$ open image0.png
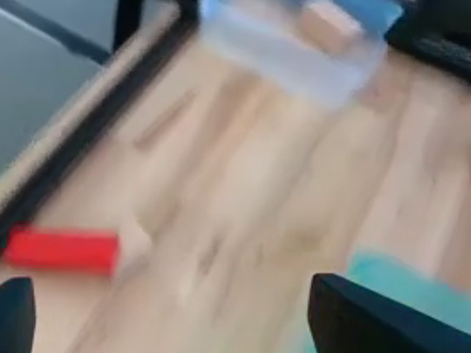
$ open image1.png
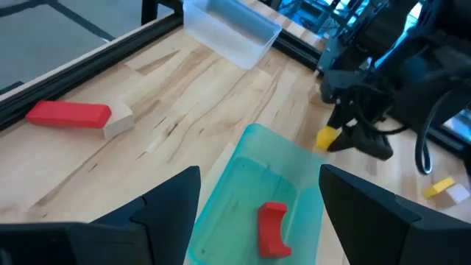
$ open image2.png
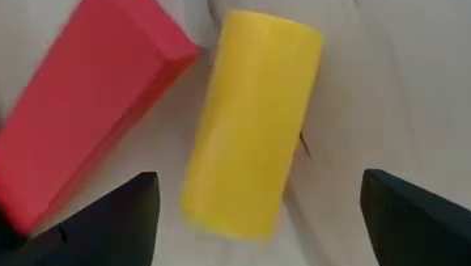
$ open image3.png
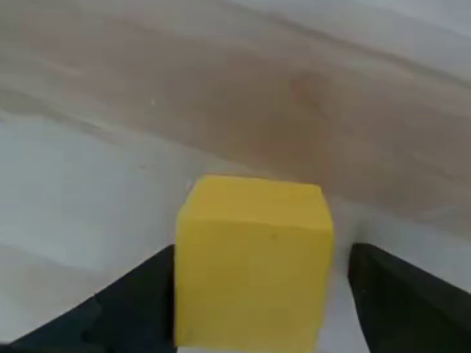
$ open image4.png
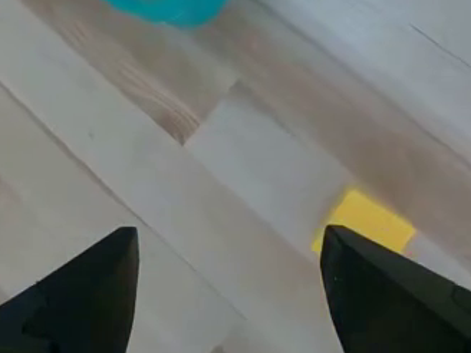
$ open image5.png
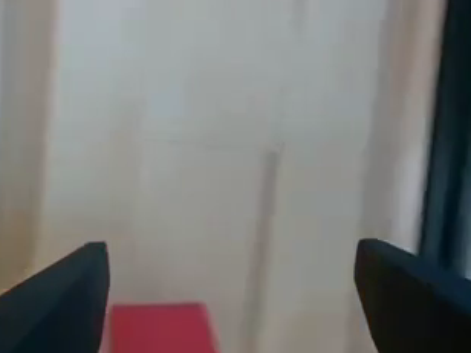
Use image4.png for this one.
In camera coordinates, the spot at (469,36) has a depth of 8in.
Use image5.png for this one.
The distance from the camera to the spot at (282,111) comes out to 6in.
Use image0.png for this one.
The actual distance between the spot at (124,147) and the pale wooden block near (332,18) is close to 11in.
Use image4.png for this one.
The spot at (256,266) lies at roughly 9in from the camera.
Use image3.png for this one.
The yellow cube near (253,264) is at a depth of 3in.
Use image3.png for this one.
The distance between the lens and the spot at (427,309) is 3in.
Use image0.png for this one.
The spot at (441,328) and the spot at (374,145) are 21in apart.
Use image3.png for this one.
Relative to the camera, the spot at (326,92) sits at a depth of 4in.
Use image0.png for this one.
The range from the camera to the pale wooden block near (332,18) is 24in.
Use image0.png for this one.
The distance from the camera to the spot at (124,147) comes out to 20in.
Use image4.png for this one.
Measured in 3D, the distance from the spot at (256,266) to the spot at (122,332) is 6in.
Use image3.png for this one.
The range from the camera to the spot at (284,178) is 4in.
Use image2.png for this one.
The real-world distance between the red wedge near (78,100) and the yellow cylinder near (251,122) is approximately 2in.
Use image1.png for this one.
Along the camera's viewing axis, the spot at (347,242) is 3in out.
